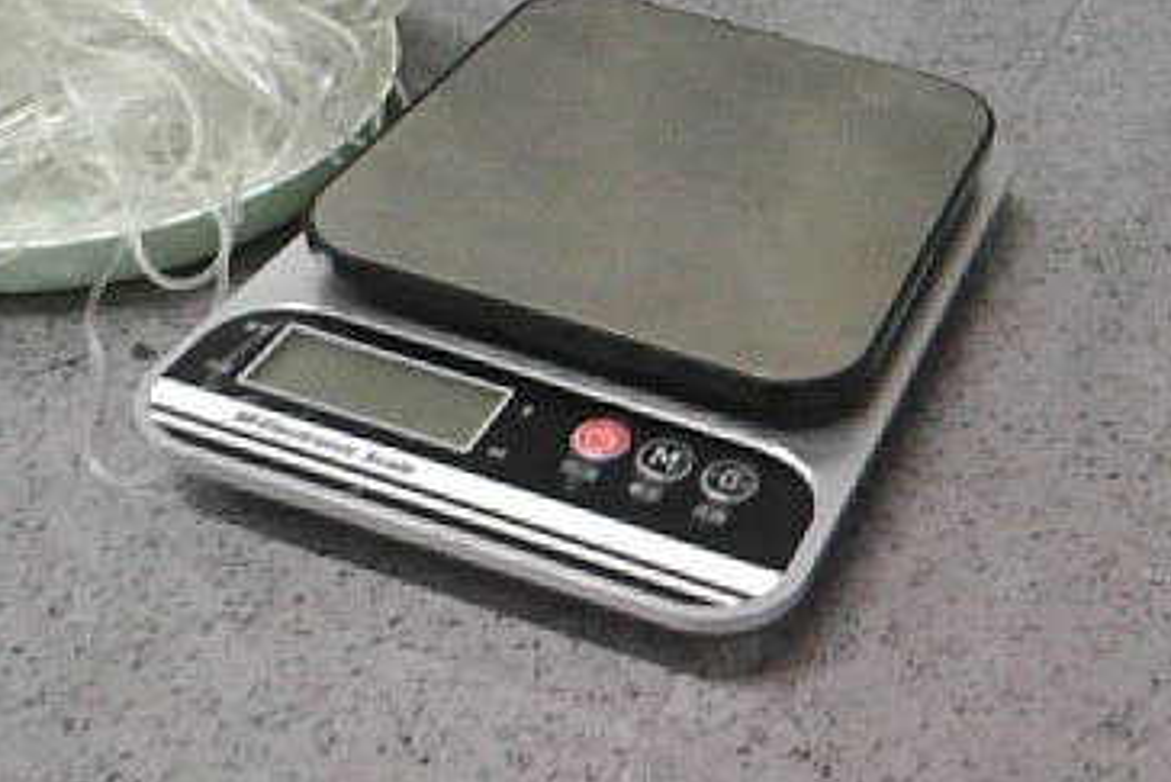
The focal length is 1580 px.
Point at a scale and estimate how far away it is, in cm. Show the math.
Pixel: (590, 336)
Opposite edges: (322, 196), (907, 386)
Apparent size = sqrt((907 - 322)**2 + (386 - 196)**2) = 615 px
Actual size ~ 14.1 cm
Depth = focal length * actual size / apparent size = 1580 * 14.1 / 615 = 36.2 cm
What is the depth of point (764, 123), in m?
0.41
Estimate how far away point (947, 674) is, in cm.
32.5
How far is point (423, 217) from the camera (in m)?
0.36
